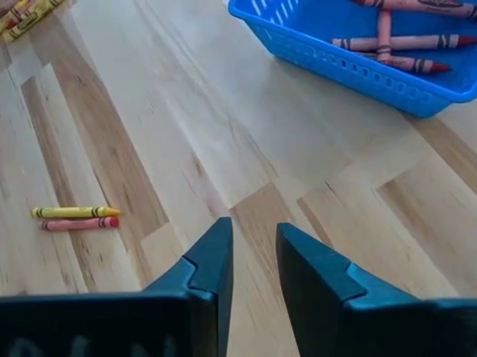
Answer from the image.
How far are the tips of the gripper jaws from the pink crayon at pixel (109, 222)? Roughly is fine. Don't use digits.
one hundred eighty-seven millimetres

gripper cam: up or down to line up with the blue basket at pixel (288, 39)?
up

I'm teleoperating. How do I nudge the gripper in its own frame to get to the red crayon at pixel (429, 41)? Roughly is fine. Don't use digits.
one hundred nineteen millimetres to the right, sixty-seven millimetres up and one hundred thirty-two millimetres forward

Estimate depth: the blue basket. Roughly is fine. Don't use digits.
one hundred ninety-eight millimetres

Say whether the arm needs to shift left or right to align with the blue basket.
right

